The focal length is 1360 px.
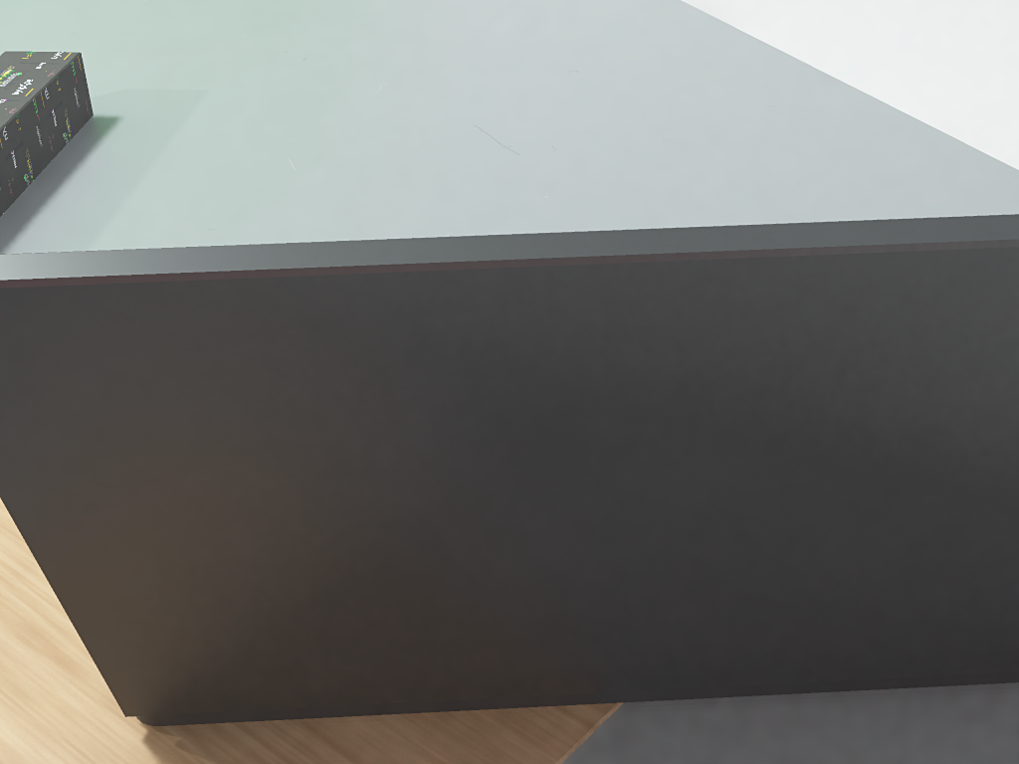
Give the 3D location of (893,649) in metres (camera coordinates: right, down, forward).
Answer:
(0.107, 0.074, 0.380)

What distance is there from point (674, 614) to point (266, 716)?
0.409 feet

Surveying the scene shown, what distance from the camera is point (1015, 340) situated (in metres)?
0.267

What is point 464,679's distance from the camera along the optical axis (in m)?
0.381

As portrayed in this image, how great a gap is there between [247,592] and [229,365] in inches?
3.61

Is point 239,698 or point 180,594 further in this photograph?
point 239,698

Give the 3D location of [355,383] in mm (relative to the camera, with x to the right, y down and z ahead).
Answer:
(-30, 0, 267)

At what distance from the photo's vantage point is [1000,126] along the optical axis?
2.567 meters

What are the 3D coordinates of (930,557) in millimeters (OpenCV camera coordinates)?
(104, 44, 338)

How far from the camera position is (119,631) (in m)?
0.346

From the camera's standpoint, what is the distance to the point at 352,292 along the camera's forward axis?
0.245 m

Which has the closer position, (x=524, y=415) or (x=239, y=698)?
(x=524, y=415)

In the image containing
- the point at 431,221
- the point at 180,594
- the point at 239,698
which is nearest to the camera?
the point at 180,594

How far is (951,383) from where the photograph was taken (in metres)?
0.278

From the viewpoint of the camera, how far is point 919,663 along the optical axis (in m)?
0.389

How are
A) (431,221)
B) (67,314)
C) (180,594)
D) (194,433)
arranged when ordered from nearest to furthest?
(67,314), (194,433), (180,594), (431,221)

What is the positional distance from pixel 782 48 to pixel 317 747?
2.767 meters

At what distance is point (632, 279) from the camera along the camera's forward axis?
0.246 metres

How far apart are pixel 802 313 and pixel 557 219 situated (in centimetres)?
42.3

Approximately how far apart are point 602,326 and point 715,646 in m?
0.147

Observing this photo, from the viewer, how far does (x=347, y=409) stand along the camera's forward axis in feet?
0.898

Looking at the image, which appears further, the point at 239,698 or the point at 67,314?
the point at 239,698

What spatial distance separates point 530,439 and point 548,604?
0.076m
